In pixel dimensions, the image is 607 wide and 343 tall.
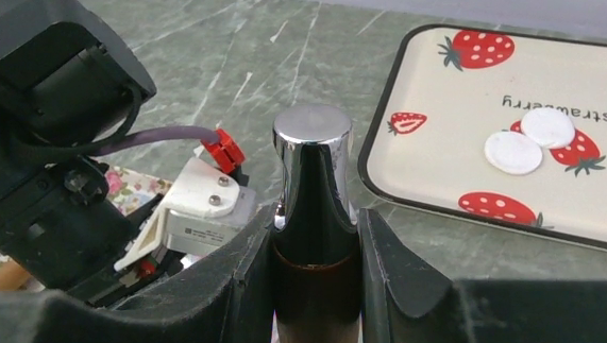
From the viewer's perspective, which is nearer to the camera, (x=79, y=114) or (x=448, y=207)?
(x=79, y=114)

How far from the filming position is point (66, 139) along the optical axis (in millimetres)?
253

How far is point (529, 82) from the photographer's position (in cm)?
48.6

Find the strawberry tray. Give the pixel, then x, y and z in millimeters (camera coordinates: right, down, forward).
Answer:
(605, 100), at (318, -75, 456)

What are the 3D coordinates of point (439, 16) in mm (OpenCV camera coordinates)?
(179, -204, 587)

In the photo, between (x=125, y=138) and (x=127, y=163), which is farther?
(x=127, y=163)

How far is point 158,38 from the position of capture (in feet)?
2.097

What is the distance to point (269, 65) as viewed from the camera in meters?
0.573

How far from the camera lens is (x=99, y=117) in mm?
252

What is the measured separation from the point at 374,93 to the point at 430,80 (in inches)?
2.57

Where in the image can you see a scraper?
(312, 137)

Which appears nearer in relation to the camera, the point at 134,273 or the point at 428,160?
the point at 134,273

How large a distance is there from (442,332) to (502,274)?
367 mm

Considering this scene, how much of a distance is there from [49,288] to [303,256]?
21.8 cm

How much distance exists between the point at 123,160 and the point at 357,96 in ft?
0.865

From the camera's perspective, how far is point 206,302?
2.94 inches

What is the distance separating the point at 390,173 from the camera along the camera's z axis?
0.440 meters

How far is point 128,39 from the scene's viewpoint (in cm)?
64.6

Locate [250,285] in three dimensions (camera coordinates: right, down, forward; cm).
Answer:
(-1.1, 2.4, 9.7)
